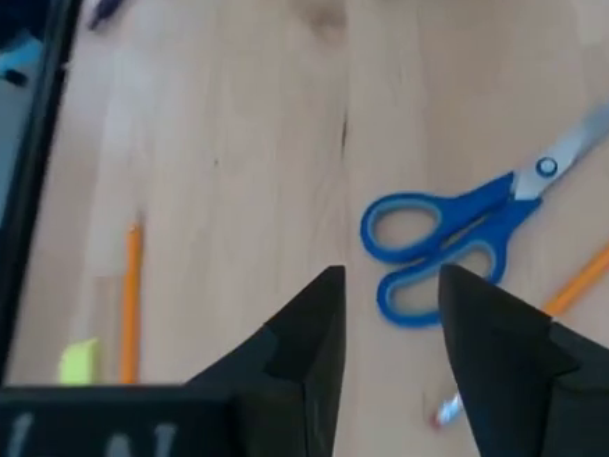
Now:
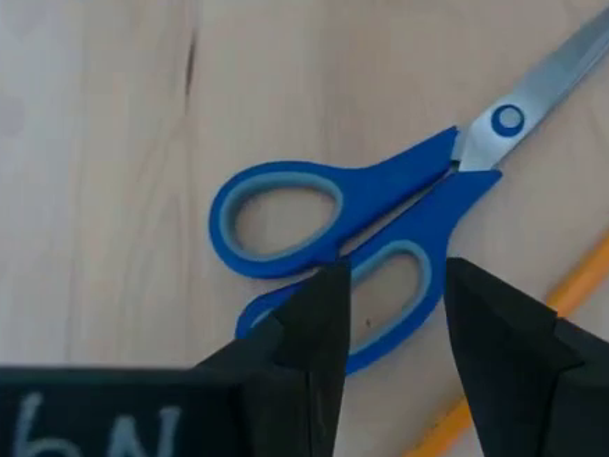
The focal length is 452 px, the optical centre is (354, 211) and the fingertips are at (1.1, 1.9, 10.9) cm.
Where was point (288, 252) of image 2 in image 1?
[407, 247]
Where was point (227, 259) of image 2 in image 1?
[371, 250]
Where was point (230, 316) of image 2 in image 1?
[372, 284]
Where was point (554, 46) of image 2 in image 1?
[577, 119]
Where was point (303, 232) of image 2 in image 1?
[417, 235]
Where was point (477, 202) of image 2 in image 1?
[526, 218]
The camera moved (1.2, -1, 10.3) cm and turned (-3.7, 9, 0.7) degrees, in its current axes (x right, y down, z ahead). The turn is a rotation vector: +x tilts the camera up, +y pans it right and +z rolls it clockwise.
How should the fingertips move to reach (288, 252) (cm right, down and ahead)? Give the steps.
In image 1: (407, 247)
Lens distortion: small
Without the rotation = (407, 247) rotated by (3.7, -9, -0.7) degrees = (336, 217)
Disparity in x = 336 - 288 = 48 px
Pixels from centre = 336 - 354 = -18 px
Depth = (focal length · move right - pixels from centre · move ahead) / disparity = (452 · 1.2 - (-18) · 10.3) / 48 = (542.4 - (-185.4)) / 48 = 727.8 / 48 = 15.2 cm
Right of the camera = (x - centre x) · depth / focal length = (288 - 354) · 15.2 / 452 = -2.2 cm
Down from the camera = (y - centre y) · depth / focal length = (252 - 211) · 15.2 / 452 = 1.4 cm
From the fingertips = (right, down, depth) - fingertips = (-2.2, 1.4, 15.2) - (1.1, 1.9, 10.9) = (-3.3, -0.5, 4.3) cm
Would the fingertips close on that exact spot? no
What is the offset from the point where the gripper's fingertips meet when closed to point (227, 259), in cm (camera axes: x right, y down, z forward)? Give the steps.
In image 1: (371, 250)
Lens distortion: small
Without the rotation = (371, 250) rotated by (3.7, -9, -0.7) degrees = (300, 221)
Disparity in x = 300 - 227 = 73 px
Pixels from centre = 300 - 354 = -54 px
Depth = (focal length · move right - pixels from centre · move ahead) / disparity = (452 · 1.2 - (-54) · 10.3) / 73 = (542.4 - (-556.2)) / 73 = 1098.6 / 73 = 15.0 cm
Right of the camera = (x - centre x) · depth / focal length = (227 - 354) · 15.0 / 452 = -4.2 cm
Down from the camera = (y - centre y) · depth / focal length = (259 - 211) · 15.0 / 452 = 1.6 cm
From the fingertips = (right, down, depth) - fingertips = (-4.2, 1.6, 15.0) - (1.1, 1.9, 10.9) = (-5.3, -0.3, 4.1) cm
Would the fingertips close on that exact spot? no
